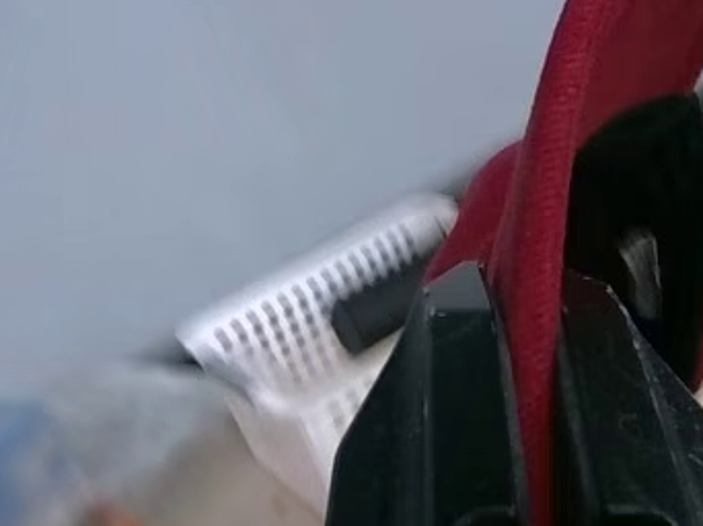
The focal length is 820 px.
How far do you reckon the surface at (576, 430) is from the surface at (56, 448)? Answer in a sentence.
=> From the surface at (576, 430) to the surface at (56, 448) it is 0.528 meters.
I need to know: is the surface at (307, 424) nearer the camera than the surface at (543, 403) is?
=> no
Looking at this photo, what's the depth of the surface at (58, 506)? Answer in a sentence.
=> The depth of the surface at (58, 506) is 0.534 meters.
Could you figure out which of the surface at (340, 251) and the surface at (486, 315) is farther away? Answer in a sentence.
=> Between the surface at (340, 251) and the surface at (486, 315), the one lying at greater depth is the surface at (340, 251).
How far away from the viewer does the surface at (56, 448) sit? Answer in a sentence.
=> In camera coordinates, the surface at (56, 448) has a depth of 0.538 meters.
